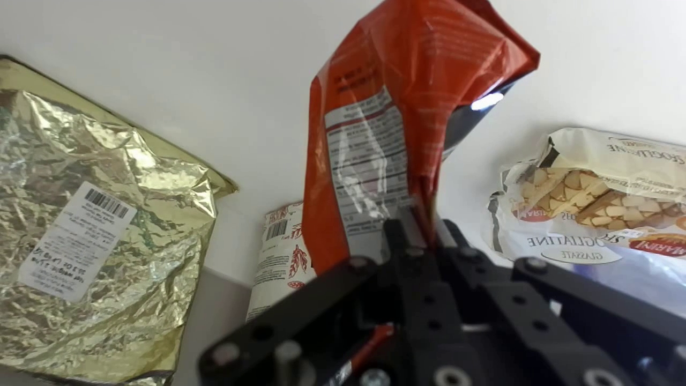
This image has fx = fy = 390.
What distance separates the orange-red packet at (370, 134) from the camera in centimeters? Number only.
=> 16.9
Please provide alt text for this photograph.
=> A black robotic gripper holds a packet above a white surface with other food packages around it.
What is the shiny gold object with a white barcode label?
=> It is a crinkled foil package.
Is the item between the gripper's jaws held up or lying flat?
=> Held up
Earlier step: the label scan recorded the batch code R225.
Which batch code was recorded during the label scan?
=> R225
